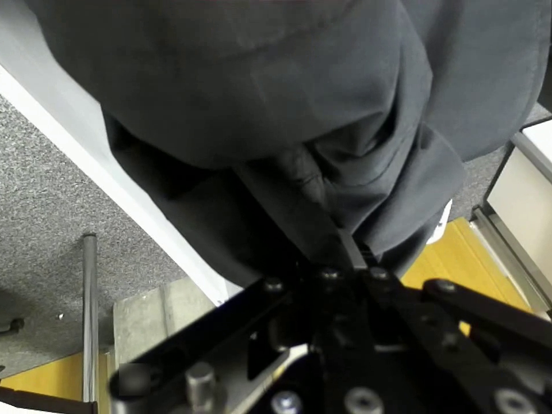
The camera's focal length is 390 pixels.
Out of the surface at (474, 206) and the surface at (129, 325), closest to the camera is the surface at (129, 325).
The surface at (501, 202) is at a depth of 2.19m.
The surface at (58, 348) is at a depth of 2.33m.
